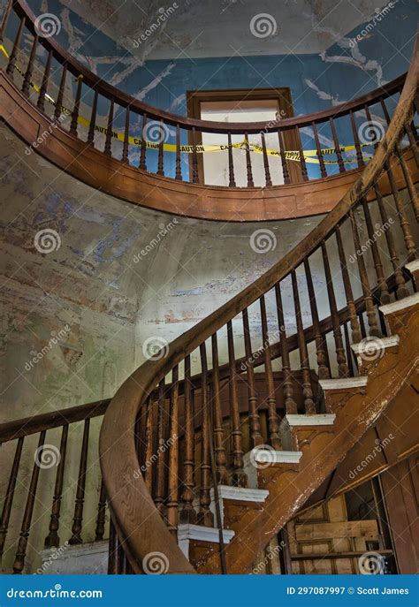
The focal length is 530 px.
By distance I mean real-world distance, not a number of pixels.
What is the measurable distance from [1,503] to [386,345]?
9.15 ft

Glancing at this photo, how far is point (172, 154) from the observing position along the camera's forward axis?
6438 mm

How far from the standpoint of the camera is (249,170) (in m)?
4.61

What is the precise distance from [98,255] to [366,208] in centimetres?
259

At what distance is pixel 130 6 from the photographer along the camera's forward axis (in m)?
7.34

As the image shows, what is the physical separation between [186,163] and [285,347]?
4.26 metres

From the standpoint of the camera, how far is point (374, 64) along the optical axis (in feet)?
22.1

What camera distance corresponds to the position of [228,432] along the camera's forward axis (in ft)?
13.2

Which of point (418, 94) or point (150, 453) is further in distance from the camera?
point (418, 94)

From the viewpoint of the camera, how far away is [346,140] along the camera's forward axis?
21.3 feet

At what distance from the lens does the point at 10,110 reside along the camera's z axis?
347 cm

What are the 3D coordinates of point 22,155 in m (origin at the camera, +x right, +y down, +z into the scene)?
(-1.34, -1.06, 3.78)

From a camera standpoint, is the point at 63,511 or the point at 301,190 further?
the point at 301,190

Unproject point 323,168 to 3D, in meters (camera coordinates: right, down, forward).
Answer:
(1.00, -1.18, 4.57)

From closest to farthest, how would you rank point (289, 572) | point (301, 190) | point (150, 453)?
point (150, 453)
point (289, 572)
point (301, 190)

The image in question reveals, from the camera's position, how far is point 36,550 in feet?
11.9

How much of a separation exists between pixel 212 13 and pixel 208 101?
1.56 meters

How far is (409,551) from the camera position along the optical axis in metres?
3.57

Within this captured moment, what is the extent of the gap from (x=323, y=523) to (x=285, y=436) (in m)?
1.62

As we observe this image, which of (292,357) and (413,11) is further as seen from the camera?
(413,11)

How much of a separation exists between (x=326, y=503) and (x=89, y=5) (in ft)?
22.2

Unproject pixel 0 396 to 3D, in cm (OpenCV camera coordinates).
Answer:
(-156, 69, 392)

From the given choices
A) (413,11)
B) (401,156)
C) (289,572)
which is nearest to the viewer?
(401,156)
